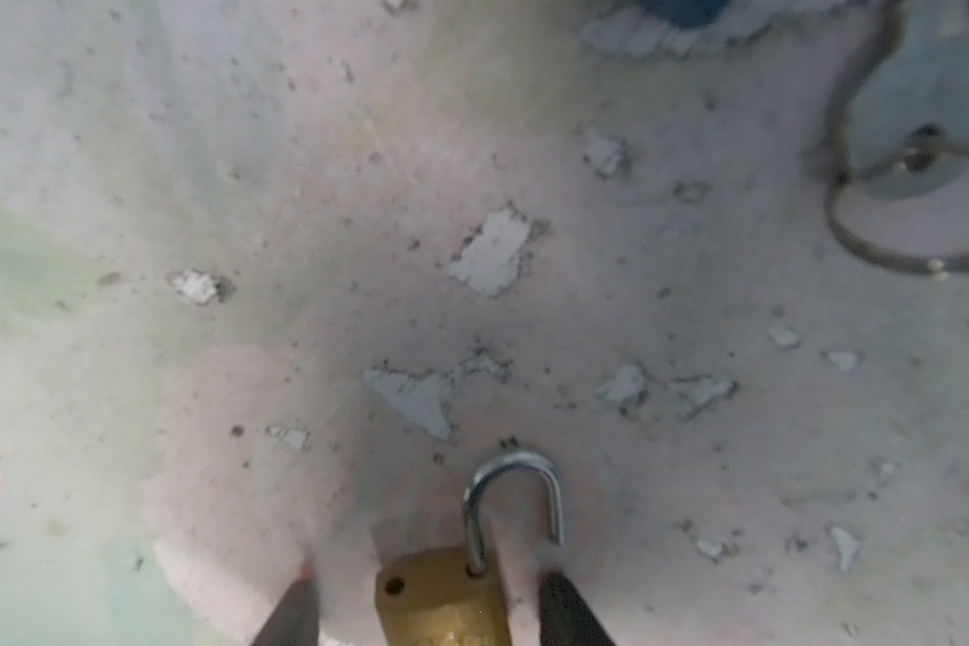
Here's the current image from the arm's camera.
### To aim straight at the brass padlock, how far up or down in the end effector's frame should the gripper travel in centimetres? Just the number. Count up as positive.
+0.9

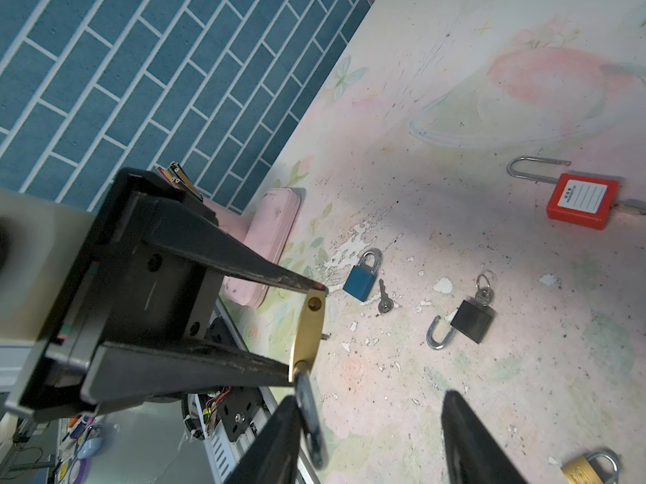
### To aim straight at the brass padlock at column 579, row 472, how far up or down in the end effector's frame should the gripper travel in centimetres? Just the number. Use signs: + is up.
-15.0

